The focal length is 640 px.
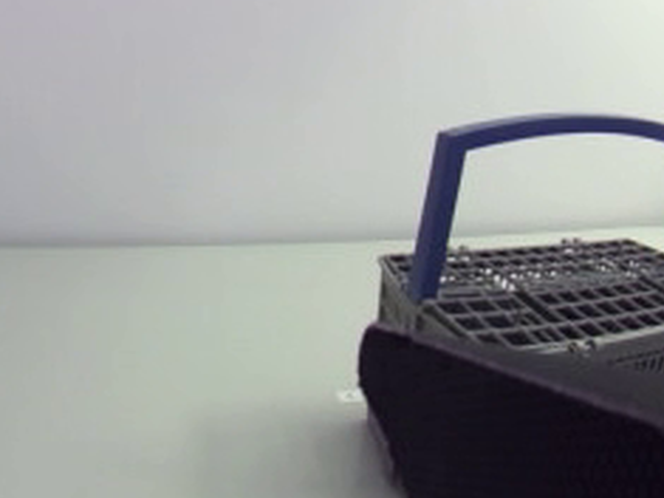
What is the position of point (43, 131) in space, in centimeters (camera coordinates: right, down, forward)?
(-34.5, -14.0, 70.6)

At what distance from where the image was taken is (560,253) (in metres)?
0.429

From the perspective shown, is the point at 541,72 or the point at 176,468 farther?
the point at 541,72

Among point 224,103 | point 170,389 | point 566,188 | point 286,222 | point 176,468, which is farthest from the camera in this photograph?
point 566,188

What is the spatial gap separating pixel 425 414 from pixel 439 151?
0.795ft

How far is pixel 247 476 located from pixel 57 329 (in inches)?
10.20

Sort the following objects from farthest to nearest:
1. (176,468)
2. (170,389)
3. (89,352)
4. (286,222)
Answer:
(286,222) > (89,352) > (170,389) > (176,468)

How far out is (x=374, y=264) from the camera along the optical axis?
76.3 centimetres

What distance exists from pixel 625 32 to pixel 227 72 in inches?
24.64

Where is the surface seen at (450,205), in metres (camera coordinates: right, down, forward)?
(0.062, -0.021, 0.326)

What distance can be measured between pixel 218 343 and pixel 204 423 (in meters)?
0.122

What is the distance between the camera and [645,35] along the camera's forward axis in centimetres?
90.5

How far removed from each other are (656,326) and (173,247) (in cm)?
59.4

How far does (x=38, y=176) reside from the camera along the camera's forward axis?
0.721 meters

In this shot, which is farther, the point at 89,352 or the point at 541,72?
the point at 541,72

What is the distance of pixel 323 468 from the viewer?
38.5cm

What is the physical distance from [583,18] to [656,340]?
0.707 m

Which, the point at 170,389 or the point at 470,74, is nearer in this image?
the point at 170,389

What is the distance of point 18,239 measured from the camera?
73.8cm

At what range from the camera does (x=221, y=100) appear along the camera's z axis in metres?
0.756

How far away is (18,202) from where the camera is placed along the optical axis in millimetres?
724

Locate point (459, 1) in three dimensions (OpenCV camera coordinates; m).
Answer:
(0.182, -0.318, 0.801)

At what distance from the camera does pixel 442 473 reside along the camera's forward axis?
89mm
